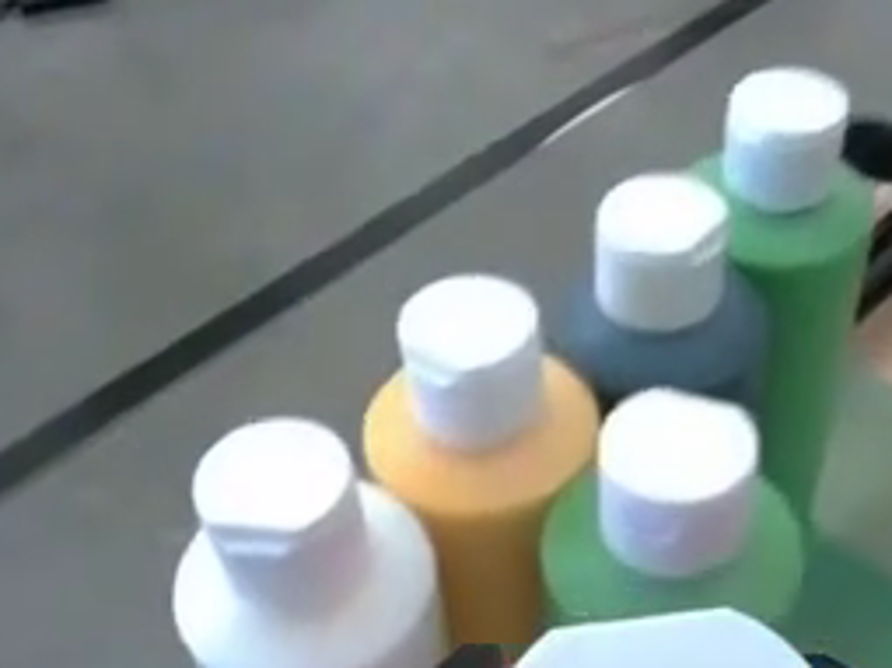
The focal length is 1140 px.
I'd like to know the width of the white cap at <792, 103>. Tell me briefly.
Around 28 millimetres across.

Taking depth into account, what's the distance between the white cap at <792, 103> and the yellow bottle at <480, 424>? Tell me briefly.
114 millimetres or so.

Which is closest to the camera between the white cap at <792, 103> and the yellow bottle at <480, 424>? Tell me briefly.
It looks like the yellow bottle is nearer.

